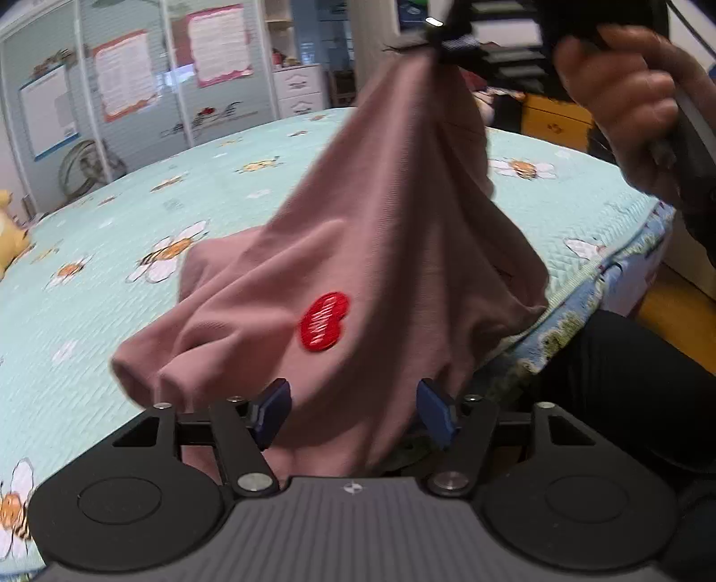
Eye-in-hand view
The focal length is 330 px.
> What's the z-distance of the point at (x=496, y=558) from the camera?
A) 0.4 inches
B) 0.8 inches
C) 3.0 inches
D) 1.6 inches
D
> Check which of the point at (x=267, y=31) and the point at (x=179, y=510) is farther from the camera.
A) the point at (x=267, y=31)
B) the point at (x=179, y=510)
A
> how far past the point at (x=492, y=74) is the point at (x=112, y=191), depth-wise
A) 53.8 inches
B) 33.7 inches
C) 85.6 inches
D) 136.4 inches
B
> How far away does the point at (x=102, y=125) sit from the point where this was shot?
A) 6.6 inches
B) 61.8 inches
C) 29.4 inches
D) 13.9 inches
B
> The point at (x=278, y=502): less than 1.4 inches from camera?
A) Yes
B) No
B
> Estimate, in the real 3D scene, the distance from the point at (x=496, y=558) to the point at (x=102, y=125).
A) 105.2 inches
B) 218.7 inches
C) 50.6 inches
D) 24.4 inches
A
